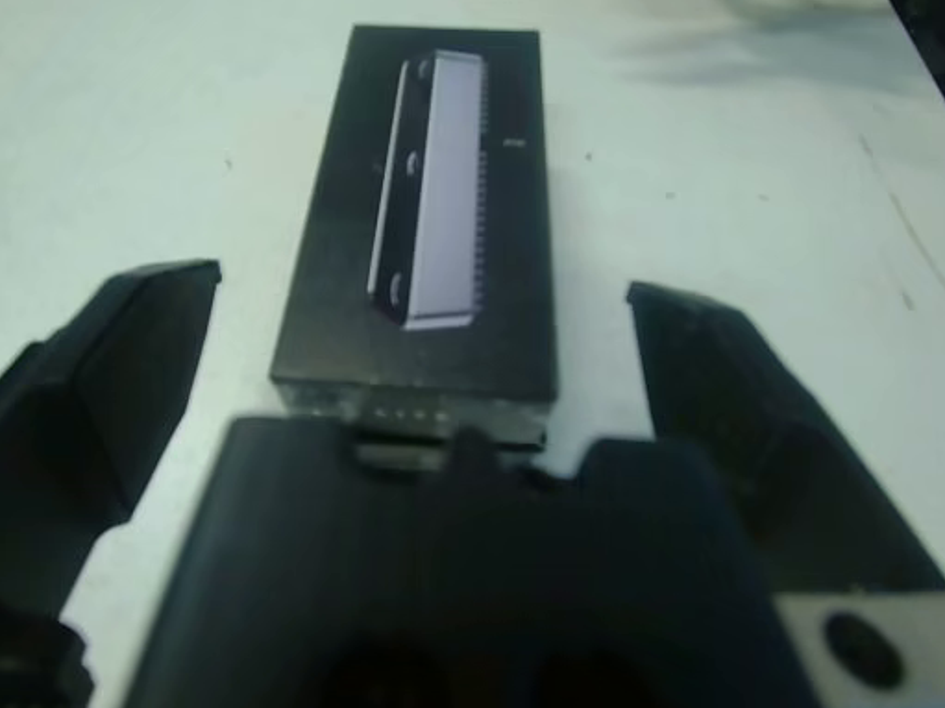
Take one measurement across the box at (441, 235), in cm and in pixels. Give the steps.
Actual span ≈ 5.3 cm
Opposite edges: (303, 231), (547, 239)
Span in pixels = sqrt((547 - 303)^2 + (239 - 231)^2) = 244 px
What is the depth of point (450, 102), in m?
0.141
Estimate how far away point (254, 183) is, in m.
0.182
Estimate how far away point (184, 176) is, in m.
0.181
